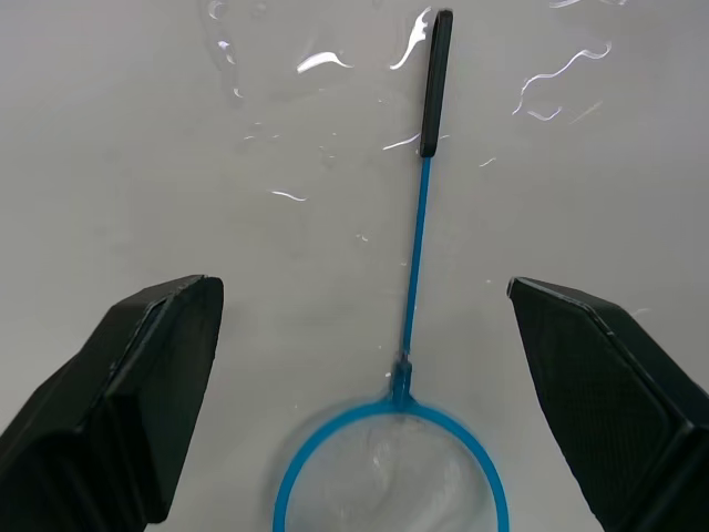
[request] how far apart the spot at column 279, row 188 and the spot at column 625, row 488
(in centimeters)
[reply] about 10.7 cm
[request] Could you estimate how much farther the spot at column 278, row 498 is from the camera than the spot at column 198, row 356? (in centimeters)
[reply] about 4.1 cm
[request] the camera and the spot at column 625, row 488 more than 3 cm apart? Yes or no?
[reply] yes
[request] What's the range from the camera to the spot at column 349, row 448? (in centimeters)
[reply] about 12.6 cm
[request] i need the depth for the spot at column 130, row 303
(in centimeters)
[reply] about 7.3 cm
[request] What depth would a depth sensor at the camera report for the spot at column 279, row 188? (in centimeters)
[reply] about 13.0 cm
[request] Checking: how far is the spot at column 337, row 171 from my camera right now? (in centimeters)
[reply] about 13.0 cm
